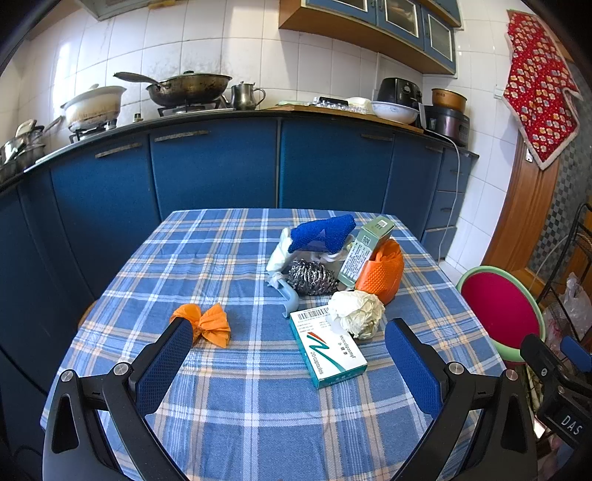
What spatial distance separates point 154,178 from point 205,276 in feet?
1.393

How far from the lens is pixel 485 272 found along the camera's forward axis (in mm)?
371

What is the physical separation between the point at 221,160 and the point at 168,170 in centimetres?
15.8

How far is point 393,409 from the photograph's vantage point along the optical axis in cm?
15.9

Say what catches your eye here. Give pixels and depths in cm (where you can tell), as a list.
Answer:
- orange mesh bag [383,270]
- teal-and-white capsule box [328,346]: 20.4 cm
- crumpled white paper ball [357,313]: 20.4 cm
- crumpled orange paper wad [207,324]: 22.7 cm

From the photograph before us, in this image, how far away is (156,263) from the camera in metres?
0.340

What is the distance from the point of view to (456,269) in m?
1.275

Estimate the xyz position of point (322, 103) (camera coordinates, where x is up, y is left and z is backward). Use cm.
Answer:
(56.2, -11.8, -72.3)

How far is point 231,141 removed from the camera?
1.886ft

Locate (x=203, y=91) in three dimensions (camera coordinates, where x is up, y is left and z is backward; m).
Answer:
(0.554, 0.302, -0.600)

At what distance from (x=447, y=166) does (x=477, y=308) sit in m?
0.862

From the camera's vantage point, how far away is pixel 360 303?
20.7 centimetres

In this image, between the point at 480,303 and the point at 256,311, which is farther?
the point at 480,303

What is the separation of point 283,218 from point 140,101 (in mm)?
973

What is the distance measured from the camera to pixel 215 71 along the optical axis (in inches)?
30.81

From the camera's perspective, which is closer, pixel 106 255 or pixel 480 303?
pixel 480 303

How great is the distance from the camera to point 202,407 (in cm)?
16.0

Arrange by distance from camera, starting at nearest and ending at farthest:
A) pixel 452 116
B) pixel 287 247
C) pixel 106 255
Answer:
pixel 287 247 → pixel 106 255 → pixel 452 116
